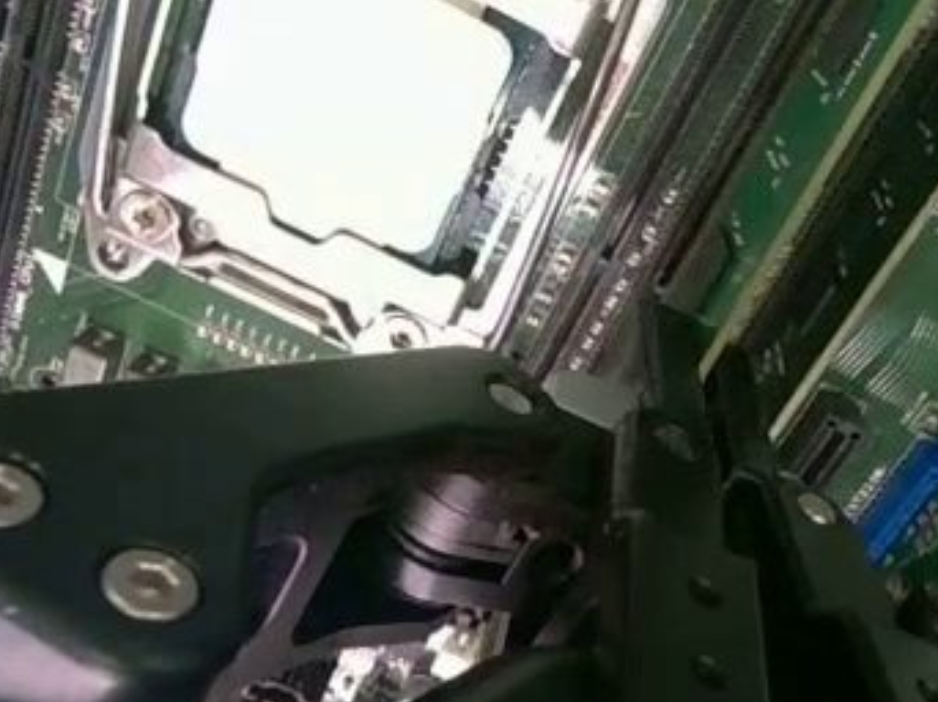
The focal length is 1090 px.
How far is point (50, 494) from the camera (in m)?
0.073
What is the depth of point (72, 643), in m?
0.065
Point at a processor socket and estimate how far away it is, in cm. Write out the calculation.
Pixel: (385, 23)
Edges: (112, 21), (617, 105)
Size in the image = √((617 - 112)² + (105 - 21)²) = 512 px
True size ≈ 7.8 cm
Depth = focal length × true size / size in the image = 1090 × 7.8 / 512 = 16.6 cm
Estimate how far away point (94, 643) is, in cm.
6.5
